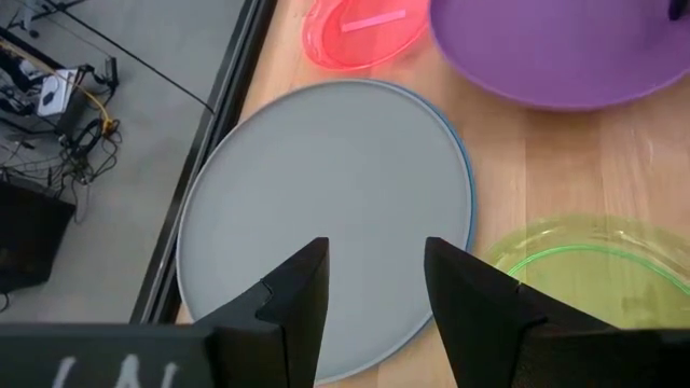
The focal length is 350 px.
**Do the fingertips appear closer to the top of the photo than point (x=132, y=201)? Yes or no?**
no

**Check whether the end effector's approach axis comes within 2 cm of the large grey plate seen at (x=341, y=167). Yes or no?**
no

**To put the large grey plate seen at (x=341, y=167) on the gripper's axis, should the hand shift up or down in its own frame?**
down

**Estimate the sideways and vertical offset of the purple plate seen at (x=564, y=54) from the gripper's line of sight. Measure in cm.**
right: 16.3 cm / up: 6.9 cm

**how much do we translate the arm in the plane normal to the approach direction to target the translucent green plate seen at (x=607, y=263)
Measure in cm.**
right: 15.0 cm / down: 5.6 cm

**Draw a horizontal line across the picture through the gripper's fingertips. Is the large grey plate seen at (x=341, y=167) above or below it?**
above

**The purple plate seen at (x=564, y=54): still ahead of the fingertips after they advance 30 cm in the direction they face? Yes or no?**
no

